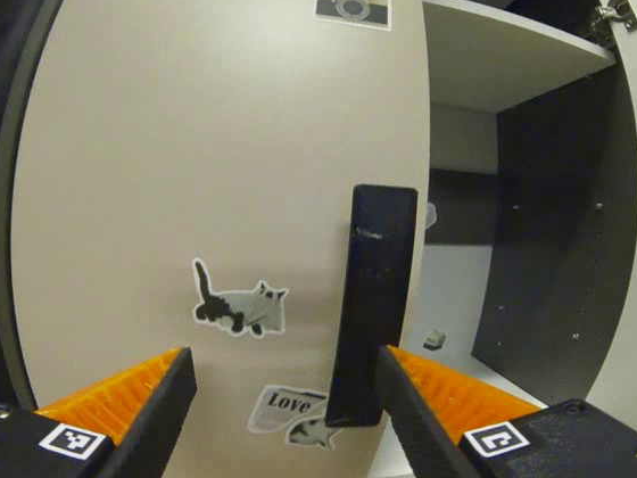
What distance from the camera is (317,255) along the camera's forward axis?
185mm

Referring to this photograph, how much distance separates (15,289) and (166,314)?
0.10m

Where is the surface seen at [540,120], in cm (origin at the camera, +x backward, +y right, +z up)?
(-38.1, 29.1, 15.9)

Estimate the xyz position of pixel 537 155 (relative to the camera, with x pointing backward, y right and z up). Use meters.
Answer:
(-0.399, 0.287, 0.110)

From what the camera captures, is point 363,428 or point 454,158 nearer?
point 363,428

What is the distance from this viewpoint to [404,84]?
17.9cm

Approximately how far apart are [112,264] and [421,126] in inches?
7.40

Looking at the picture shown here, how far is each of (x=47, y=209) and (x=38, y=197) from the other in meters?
0.01

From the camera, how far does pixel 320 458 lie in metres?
0.21

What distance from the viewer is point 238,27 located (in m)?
0.17

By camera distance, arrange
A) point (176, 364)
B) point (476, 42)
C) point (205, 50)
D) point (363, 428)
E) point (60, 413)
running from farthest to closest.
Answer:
point (476, 42) > point (363, 428) > point (205, 50) > point (176, 364) > point (60, 413)

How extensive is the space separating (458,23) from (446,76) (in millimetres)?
136

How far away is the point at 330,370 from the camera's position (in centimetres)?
19.7

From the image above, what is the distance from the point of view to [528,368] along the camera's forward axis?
1.273 feet

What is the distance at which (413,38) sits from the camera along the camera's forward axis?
0.18 metres

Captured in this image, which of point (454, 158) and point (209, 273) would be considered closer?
point (209, 273)

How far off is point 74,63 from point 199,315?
0.599ft

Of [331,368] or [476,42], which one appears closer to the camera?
[331,368]

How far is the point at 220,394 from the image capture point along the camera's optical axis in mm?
193

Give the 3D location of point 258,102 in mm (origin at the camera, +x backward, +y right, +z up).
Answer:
(-172, -30, 79)

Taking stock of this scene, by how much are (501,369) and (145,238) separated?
501 mm

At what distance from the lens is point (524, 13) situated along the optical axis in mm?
343

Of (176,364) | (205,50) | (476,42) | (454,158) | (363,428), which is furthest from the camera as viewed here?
(454,158)
